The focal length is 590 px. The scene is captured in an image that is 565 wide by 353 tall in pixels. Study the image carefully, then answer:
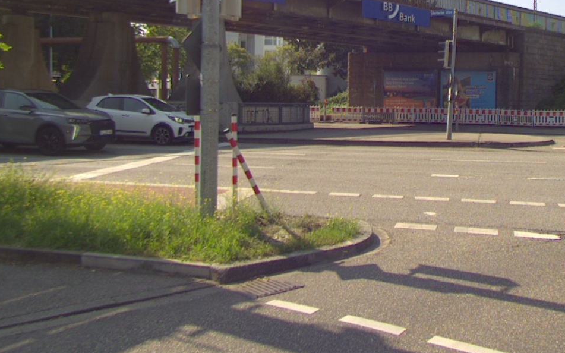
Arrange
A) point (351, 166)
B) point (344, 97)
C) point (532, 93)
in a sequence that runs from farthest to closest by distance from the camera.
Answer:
point (344, 97) > point (532, 93) > point (351, 166)

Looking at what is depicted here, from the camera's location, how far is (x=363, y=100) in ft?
130

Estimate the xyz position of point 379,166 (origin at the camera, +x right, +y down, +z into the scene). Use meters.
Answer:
(2.14, -0.21, 12.87)

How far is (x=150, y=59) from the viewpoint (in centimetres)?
6010

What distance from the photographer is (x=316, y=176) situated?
37.0 ft

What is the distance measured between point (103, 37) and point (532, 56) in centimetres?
2653

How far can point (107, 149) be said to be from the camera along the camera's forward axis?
17159 millimetres

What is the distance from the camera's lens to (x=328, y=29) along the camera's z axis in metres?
32.5

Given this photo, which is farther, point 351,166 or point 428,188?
point 351,166

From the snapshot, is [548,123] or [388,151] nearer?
[388,151]

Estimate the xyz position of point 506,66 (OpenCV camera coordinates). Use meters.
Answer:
(14.42, -6.76, 36.16)

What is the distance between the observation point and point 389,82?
127 ft

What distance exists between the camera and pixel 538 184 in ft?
32.5

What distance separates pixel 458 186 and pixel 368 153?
20.1 ft

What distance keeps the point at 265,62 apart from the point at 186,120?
86.5 ft

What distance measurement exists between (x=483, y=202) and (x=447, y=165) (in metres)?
4.67

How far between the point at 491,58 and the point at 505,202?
31017 millimetres

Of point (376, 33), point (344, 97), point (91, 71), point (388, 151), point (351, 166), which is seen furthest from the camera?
point (344, 97)

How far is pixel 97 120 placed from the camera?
15888mm

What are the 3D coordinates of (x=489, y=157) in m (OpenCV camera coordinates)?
(5.23, -0.42, 14.39)

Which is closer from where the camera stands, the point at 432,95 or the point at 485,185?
the point at 485,185

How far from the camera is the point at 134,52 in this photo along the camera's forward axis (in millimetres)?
60594

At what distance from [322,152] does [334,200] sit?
7.50 m
